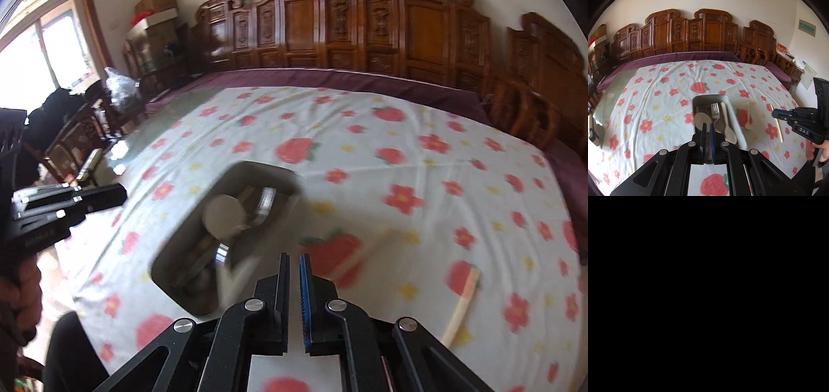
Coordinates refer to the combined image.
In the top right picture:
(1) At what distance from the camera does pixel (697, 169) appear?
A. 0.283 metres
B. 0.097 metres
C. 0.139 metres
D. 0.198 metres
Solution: D
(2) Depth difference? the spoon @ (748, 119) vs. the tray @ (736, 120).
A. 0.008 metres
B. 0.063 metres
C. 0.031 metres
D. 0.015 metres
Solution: B
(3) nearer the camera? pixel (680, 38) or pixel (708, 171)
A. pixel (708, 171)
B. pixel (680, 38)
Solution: A
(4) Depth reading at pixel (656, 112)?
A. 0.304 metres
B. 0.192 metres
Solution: A
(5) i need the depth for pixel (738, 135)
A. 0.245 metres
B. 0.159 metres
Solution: A
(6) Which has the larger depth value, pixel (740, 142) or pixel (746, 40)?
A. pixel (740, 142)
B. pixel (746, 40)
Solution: B
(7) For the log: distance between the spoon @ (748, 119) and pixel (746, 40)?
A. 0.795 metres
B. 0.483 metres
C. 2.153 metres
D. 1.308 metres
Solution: D
